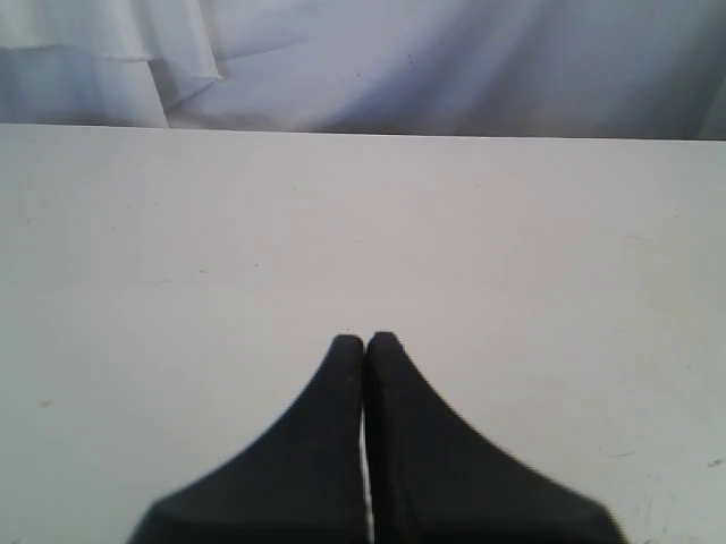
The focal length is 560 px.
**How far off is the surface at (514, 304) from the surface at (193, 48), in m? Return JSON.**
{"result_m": 0.591}

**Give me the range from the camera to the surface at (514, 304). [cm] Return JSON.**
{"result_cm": 41.6}

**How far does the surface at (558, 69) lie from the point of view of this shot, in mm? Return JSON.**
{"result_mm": 793}

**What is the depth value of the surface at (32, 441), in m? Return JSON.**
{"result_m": 0.319}

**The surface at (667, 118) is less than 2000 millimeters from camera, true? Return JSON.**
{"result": true}

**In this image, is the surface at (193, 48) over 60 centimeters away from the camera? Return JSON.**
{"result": true}

